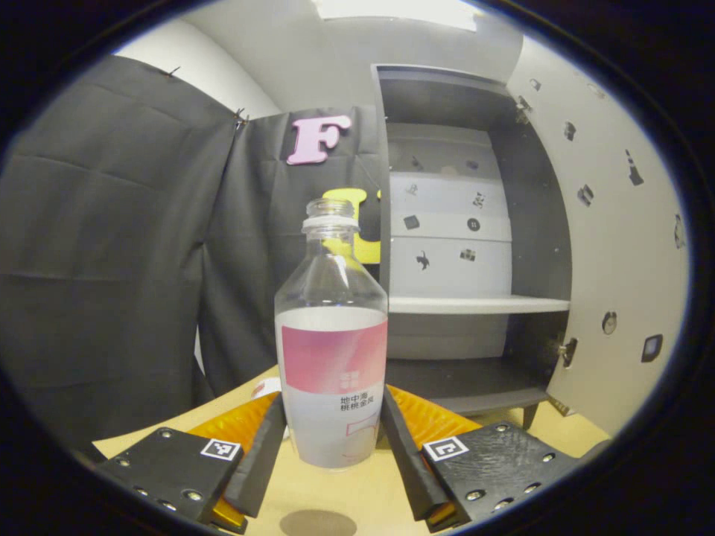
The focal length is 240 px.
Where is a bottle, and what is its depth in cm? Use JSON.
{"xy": [329, 298], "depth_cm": 10.4}
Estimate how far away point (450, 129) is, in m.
0.618
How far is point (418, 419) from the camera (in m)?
0.089
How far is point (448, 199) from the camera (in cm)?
60.9
